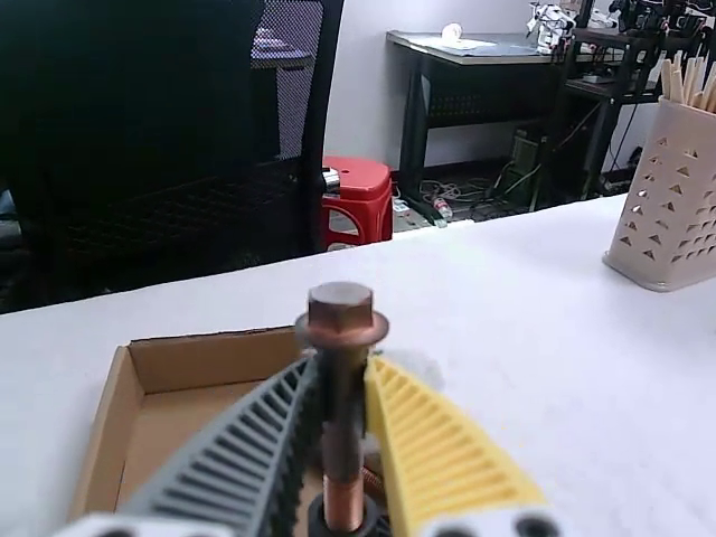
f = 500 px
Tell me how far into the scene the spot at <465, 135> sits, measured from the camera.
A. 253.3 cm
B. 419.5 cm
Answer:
A
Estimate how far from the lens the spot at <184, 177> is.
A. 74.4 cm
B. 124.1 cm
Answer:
A
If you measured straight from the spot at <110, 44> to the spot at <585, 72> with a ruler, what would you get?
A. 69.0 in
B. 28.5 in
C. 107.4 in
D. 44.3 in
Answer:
A
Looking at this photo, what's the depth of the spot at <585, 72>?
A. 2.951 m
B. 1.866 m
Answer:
B
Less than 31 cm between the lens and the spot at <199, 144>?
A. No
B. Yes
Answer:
A
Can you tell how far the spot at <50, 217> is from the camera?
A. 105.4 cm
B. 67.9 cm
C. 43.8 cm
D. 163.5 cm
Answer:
B
